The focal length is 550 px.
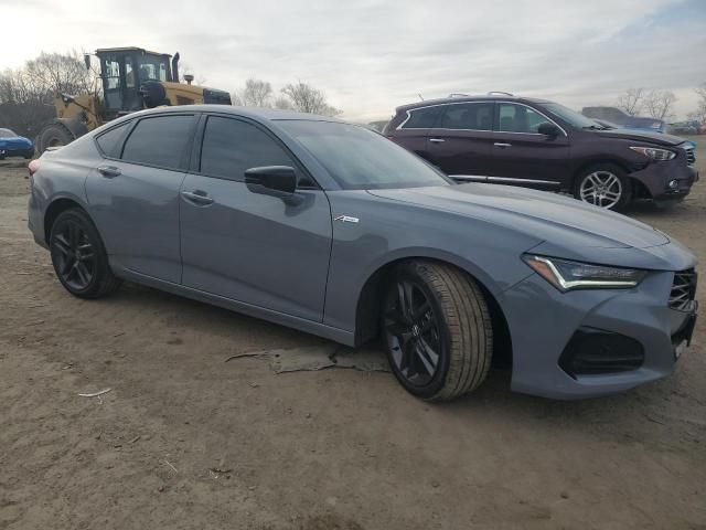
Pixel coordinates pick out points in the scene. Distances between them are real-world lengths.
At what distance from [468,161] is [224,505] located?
6934mm

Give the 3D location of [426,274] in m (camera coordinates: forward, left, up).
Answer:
(2.67, -0.35, -0.05)

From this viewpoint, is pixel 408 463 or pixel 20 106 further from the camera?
pixel 20 106

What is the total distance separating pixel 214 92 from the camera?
14.0m

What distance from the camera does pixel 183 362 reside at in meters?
3.25

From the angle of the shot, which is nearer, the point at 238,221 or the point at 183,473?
the point at 183,473

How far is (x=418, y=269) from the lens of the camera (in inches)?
106

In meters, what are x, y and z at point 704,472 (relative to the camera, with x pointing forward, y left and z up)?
(2.29, -1.46, -0.86)

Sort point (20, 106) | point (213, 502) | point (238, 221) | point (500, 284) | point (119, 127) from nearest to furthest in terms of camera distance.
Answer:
1. point (213, 502)
2. point (500, 284)
3. point (238, 221)
4. point (119, 127)
5. point (20, 106)

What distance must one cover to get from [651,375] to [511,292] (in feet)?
2.38

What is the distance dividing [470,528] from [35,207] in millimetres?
4178

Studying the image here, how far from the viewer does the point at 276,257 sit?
10.3 feet

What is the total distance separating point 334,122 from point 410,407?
6.99ft

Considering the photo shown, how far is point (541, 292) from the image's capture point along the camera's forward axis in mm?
2377

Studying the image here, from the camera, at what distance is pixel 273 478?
221 cm

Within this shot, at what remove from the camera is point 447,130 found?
27.4ft

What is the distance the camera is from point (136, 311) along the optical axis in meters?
4.10

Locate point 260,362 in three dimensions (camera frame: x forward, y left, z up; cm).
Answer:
(325, 54, -58)

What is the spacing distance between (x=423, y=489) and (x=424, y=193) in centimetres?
160

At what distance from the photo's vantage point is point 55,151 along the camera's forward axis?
4.60m

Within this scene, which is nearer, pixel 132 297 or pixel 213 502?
pixel 213 502

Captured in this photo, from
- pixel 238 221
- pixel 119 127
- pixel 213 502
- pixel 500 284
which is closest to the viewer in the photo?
pixel 213 502

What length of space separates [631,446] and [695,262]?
40.5 inches
